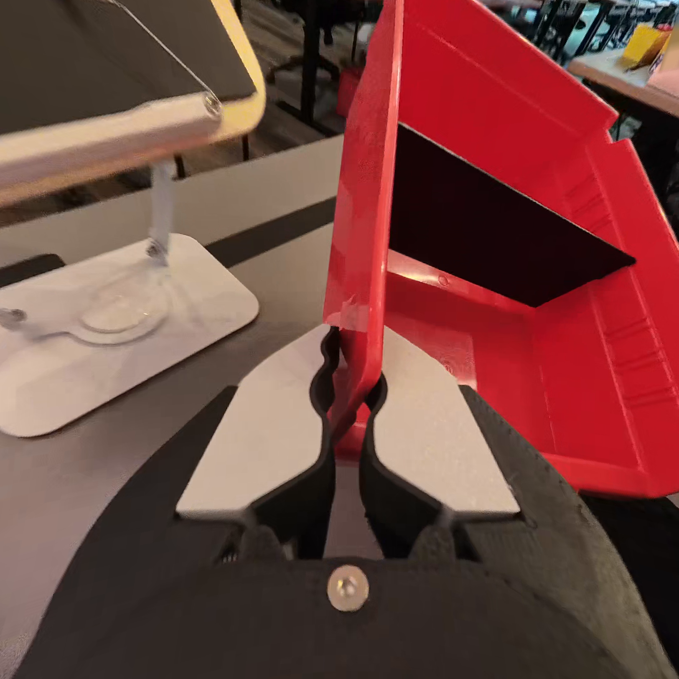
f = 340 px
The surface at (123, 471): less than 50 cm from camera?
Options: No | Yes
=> Yes
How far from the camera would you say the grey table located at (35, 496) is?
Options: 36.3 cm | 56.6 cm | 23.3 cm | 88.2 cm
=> 23.3 cm
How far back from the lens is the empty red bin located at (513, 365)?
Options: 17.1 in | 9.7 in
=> 9.7 in
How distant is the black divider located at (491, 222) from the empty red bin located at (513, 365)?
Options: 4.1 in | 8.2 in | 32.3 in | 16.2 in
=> 4.1 in
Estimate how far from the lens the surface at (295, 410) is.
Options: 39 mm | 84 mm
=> 84 mm
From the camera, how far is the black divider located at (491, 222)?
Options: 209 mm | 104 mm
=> 209 mm
